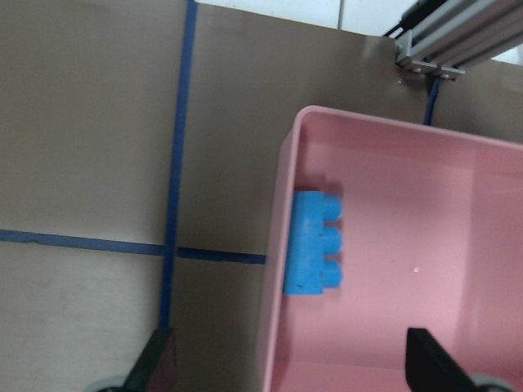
Please report the distance between the fingertips and the light-blue block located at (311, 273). Tell me briefly.

approx 0.189 meters

